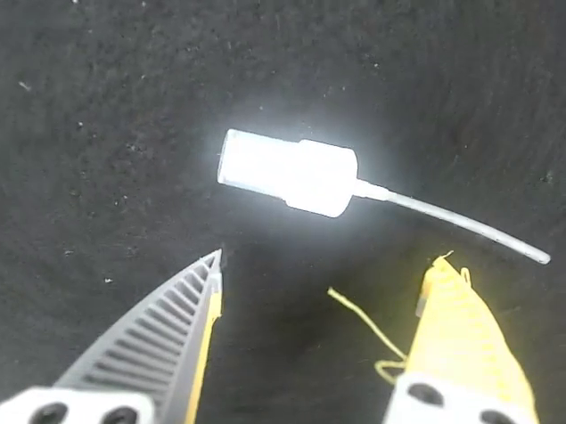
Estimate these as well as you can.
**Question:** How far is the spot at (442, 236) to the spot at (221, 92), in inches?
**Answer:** 4.3 inches

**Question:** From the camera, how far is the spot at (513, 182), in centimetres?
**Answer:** 17.4 centimetres

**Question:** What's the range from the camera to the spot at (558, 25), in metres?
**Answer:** 0.156 metres

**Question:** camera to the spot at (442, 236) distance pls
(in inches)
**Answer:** 6.8 inches

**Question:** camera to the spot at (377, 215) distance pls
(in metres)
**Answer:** 0.164 metres

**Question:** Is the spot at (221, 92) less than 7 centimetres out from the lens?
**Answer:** no

